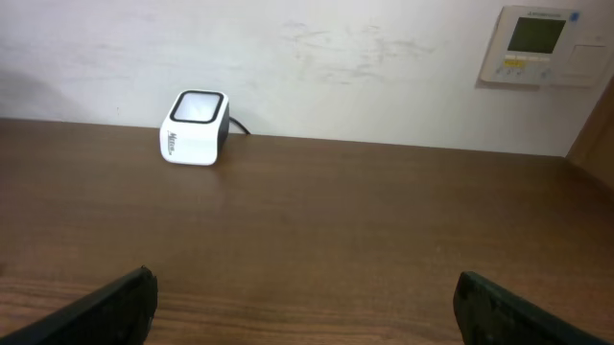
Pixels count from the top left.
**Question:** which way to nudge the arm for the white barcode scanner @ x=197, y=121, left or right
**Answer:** left

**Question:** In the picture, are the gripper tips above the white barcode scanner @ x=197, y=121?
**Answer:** no

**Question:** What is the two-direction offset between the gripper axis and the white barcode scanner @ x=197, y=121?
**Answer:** 0.172 m to the left; 0.060 m down

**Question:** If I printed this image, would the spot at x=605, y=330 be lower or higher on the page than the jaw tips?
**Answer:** lower

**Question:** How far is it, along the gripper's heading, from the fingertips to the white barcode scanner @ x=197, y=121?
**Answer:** 0.407 m

